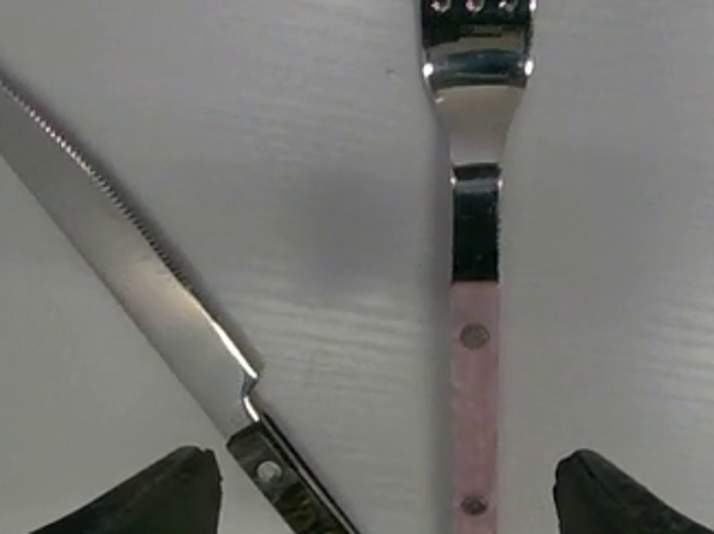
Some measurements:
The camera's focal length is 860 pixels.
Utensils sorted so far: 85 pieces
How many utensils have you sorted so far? 85 pieces
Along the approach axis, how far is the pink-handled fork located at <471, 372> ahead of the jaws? 4.4cm
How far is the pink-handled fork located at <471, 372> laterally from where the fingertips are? right 1.8cm
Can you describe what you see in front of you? I see a serrated knife with a dark handle lying diagonally on the left and a fork with a pink handle to its right. They rest on a plain grey surface, and my two dark gripper fingers show at the bottom of the view.
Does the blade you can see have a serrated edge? Yes, one edge of the blade is serrated.
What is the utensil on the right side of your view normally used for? Picking up and eating food
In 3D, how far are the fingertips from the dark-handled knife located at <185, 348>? 8.0cm
